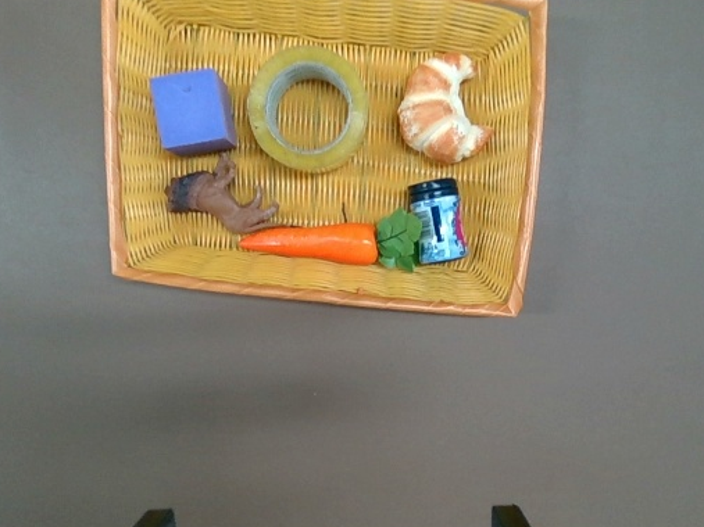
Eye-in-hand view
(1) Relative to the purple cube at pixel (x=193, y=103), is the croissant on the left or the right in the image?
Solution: Right
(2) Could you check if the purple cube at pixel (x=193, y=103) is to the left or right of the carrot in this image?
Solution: Left
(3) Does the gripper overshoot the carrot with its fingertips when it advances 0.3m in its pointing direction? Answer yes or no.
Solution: No
